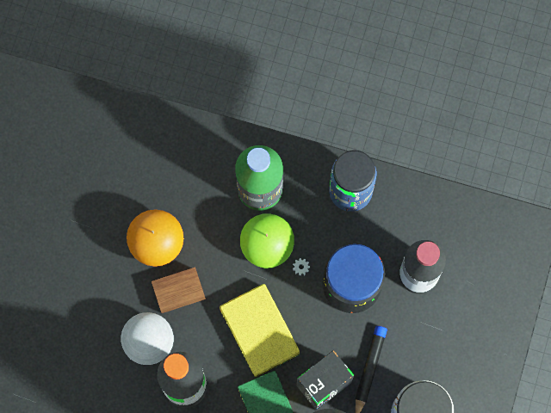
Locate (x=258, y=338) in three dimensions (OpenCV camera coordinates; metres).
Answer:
(-0.023, 0.182, 2.426)

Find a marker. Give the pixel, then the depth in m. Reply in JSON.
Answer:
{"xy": [369, 367], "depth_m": 2.425}

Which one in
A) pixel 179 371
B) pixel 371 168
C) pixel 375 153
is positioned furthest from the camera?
pixel 375 153

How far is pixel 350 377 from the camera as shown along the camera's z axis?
2.35 metres

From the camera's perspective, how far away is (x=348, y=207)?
2460 mm

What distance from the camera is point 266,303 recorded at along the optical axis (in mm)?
2436

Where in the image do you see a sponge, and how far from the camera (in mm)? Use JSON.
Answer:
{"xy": [259, 330], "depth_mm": 2428}

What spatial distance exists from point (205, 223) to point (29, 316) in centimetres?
27.7

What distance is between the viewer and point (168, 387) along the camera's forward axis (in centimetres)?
228.0

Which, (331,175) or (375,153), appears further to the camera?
(375,153)

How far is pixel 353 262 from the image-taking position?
2.37m

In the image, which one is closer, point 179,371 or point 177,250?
point 179,371

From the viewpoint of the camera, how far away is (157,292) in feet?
8.01

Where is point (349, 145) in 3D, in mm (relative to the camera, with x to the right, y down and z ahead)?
(132, -109, 3166)

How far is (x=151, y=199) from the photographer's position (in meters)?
2.49

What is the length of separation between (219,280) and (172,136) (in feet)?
0.72

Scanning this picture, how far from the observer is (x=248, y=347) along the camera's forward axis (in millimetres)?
2423

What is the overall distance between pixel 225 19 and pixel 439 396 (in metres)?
1.10

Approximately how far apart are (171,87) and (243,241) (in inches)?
32.31
